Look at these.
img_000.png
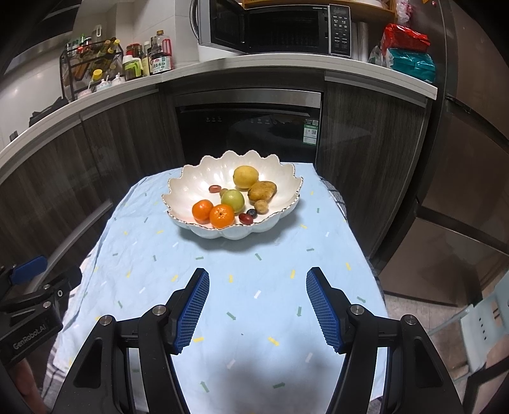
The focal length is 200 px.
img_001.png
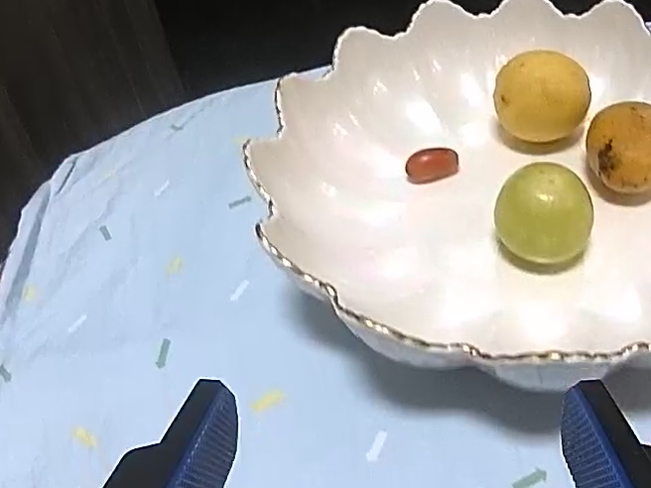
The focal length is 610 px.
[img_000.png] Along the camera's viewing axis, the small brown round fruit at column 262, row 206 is 38 centimetres out.
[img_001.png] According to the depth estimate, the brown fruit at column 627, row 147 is 29 centimetres from the camera.
